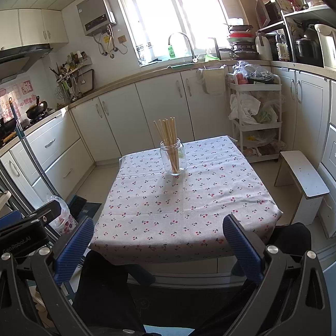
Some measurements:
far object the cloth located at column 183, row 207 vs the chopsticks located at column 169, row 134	The chopsticks.
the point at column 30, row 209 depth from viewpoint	47cm.
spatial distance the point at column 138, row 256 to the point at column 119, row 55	190cm.
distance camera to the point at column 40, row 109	110cm.
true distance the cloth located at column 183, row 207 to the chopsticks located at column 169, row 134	25cm.
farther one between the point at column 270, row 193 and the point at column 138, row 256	The point at column 270, row 193.
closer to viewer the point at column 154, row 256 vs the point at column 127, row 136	The point at column 154, row 256.
